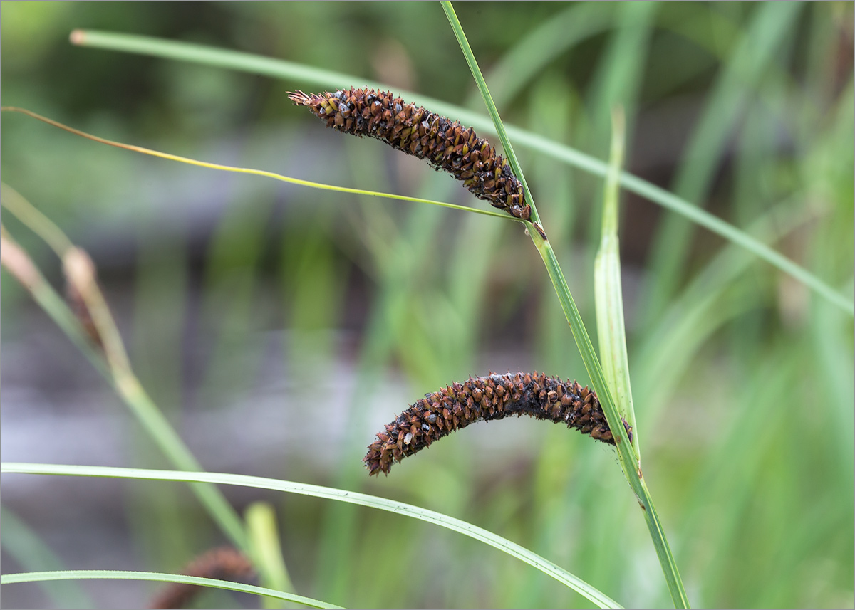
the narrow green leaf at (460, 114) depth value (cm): 15
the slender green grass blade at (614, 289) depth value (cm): 11
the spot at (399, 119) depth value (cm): 10
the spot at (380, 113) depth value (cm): 10
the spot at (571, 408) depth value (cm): 10
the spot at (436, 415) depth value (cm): 10
